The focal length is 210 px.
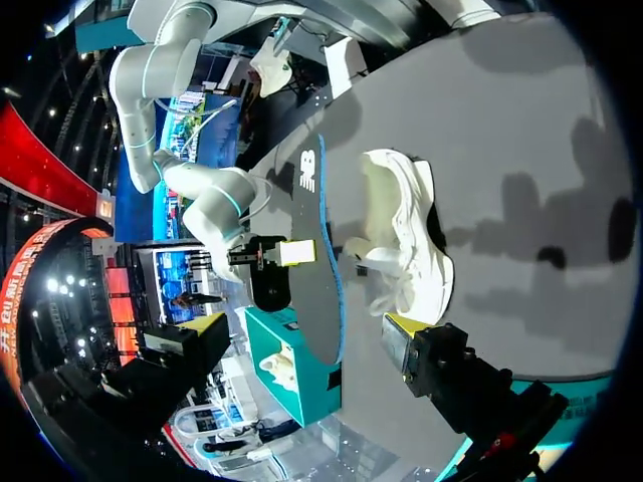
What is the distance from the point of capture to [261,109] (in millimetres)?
2702

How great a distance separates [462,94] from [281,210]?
64.3 centimetres

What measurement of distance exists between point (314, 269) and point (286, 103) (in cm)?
251.4

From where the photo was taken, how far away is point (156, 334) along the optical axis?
6.0 cm

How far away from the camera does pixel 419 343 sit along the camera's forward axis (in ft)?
0.218

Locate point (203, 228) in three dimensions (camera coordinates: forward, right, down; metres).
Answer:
(0.375, -0.216, -0.023)

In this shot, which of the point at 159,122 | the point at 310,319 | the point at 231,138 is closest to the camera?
the point at 310,319

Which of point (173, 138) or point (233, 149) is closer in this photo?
point (173, 138)

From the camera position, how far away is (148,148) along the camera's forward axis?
0.403 meters

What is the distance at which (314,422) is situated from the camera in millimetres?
449

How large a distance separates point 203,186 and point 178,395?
0.455 metres

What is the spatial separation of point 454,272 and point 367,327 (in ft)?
0.775

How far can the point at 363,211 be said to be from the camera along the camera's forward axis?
439 mm

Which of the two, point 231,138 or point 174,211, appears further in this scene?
point 231,138

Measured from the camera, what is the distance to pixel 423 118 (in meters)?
0.298

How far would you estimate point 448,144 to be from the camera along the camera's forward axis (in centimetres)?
27.0

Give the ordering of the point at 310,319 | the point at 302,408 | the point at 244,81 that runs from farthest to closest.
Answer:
1. the point at 244,81
2. the point at 302,408
3. the point at 310,319

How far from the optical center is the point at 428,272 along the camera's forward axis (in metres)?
0.260

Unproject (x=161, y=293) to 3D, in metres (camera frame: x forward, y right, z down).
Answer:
(4.844, -4.417, 1.540)

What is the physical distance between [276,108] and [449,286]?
276.8 centimetres

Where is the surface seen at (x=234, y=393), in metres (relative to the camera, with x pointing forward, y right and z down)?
(3.730, -1.844, 3.531)

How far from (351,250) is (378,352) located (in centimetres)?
29.1

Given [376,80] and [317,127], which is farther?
[317,127]
